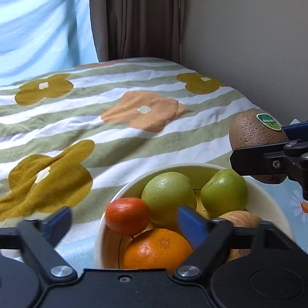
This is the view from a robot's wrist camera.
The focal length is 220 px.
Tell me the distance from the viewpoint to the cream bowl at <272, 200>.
21 centimeters
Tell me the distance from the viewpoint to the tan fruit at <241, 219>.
15 centimeters
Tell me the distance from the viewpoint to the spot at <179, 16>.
115 centimeters
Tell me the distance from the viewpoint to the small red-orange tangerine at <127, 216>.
17 centimeters
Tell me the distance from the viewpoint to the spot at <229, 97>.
80 centimeters
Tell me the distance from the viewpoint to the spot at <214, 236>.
9 centimeters
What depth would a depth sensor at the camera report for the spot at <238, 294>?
5 centimeters
